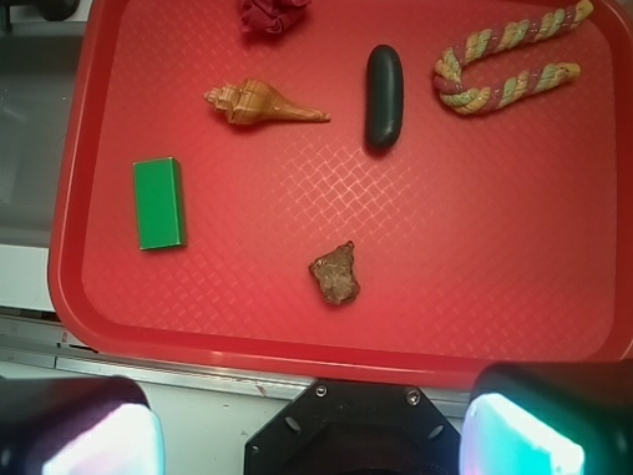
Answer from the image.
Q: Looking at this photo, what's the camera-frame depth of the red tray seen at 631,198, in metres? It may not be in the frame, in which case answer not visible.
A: 0.296 m
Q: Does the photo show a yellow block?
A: no
